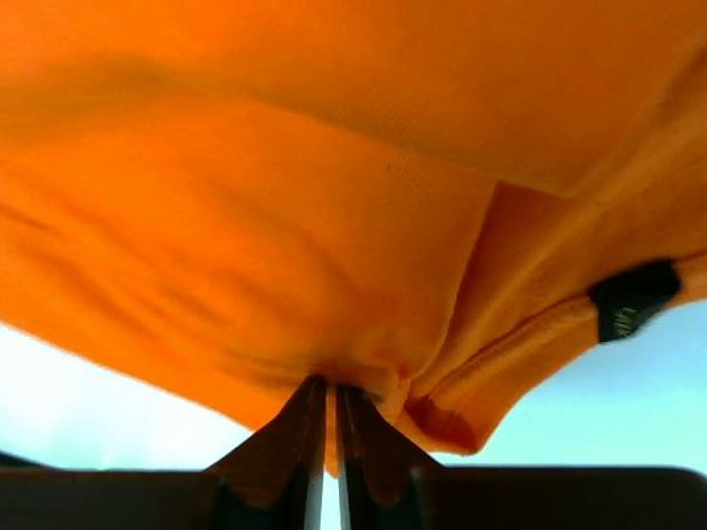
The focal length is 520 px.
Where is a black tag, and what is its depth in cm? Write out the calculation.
Location: (634, 300)
Edge pixels: (624, 271), (644, 322)
Apparent size = sqrt((644 - 624)**2 + (322 - 271)**2) = 55 px
Physical size ~ 1.2 cm
Distance from the camera = focal length * physical size / apparent size = 520 * 1.2 / 55 = 11.3 cm
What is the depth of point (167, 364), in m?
0.156
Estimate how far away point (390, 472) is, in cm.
7.8
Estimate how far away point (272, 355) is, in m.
0.138
